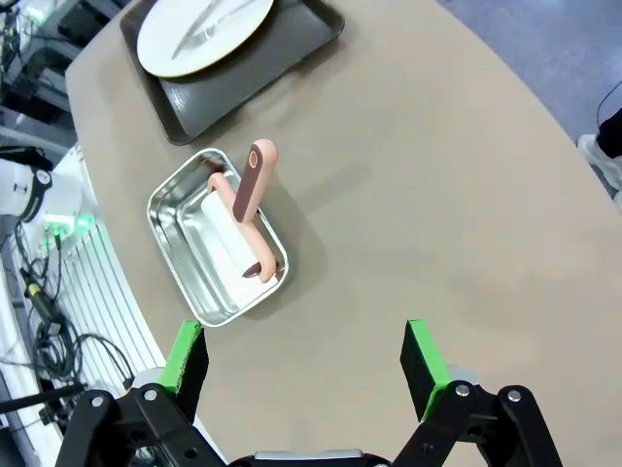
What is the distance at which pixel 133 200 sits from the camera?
48.2cm

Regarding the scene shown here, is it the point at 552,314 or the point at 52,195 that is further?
the point at 52,195

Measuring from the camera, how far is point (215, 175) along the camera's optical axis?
386 millimetres

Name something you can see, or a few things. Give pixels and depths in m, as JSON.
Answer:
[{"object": "bare table", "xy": [437, 195], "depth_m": 0.372}]

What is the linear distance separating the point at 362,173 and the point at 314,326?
0.183 metres

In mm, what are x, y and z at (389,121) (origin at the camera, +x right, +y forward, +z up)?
(92, 395, 140)

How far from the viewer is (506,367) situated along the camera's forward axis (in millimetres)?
331

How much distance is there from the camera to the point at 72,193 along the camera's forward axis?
0.667 m

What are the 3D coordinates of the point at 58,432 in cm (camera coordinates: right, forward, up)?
(-65.3, 63.5, -49.7)

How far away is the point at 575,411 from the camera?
0.297 m

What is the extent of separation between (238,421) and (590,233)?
1.603 ft

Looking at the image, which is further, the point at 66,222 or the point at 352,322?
the point at 66,222

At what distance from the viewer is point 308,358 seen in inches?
15.35

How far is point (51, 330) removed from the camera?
0.644m

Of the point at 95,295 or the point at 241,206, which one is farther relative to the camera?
the point at 95,295

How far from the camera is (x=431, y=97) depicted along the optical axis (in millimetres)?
384

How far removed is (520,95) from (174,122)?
469 mm

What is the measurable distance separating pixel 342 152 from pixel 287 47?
0.594 feet
